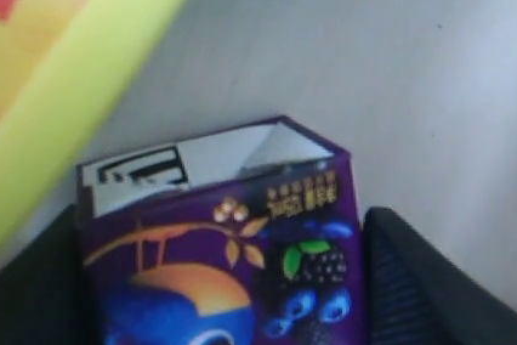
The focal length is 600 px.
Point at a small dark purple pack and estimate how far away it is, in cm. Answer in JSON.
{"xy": [220, 237], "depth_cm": 9.0}
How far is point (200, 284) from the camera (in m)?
0.089
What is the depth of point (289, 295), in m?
0.093
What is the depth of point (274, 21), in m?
0.130
